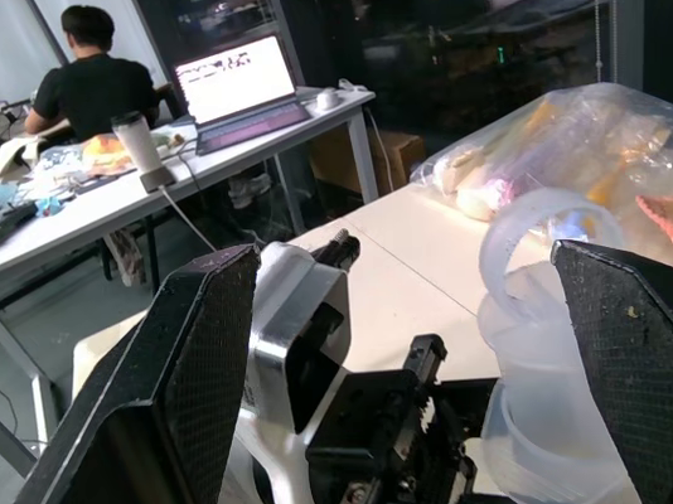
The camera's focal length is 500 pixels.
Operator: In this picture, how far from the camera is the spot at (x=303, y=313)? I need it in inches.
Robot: approximately 5.4 inches
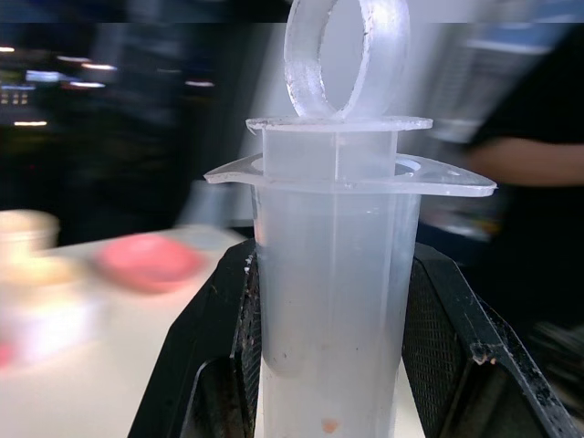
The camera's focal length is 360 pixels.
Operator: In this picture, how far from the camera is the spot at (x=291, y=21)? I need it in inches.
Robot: approximately 2.9 inches
